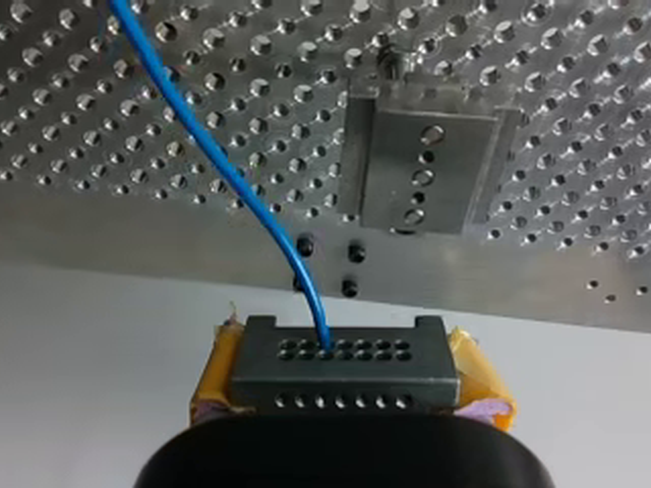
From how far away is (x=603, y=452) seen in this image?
1.790ft

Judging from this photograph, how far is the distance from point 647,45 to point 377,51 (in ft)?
0.370

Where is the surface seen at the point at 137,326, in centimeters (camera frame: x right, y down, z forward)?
(-12.9, 5.7, 42.1)

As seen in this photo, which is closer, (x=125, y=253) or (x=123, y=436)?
(x=125, y=253)

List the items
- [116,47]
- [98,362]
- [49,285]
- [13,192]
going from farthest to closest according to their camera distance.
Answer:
[98,362]
[49,285]
[13,192]
[116,47]

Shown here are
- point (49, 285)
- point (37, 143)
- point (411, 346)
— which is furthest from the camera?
point (49, 285)

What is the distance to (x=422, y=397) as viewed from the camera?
0.388 ft

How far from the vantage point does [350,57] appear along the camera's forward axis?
0.269 metres

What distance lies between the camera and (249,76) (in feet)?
0.916

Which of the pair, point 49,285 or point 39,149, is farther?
point 49,285

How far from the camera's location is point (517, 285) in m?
0.363

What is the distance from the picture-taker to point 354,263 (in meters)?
0.356

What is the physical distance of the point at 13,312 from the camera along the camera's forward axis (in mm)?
414

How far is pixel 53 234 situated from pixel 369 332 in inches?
11.06

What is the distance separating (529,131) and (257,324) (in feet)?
0.666

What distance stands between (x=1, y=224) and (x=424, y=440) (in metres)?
0.338

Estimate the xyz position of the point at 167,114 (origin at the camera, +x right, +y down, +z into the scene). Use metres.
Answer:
(-0.076, -0.062, 0.299)

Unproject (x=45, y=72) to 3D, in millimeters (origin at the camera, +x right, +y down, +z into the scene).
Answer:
(-127, -78, 284)

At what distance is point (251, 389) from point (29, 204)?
0.273m

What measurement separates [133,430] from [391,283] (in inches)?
11.32

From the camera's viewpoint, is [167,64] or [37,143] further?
[37,143]

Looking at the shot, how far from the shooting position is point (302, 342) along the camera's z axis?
5.06 inches

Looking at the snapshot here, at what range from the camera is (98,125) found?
303 mm
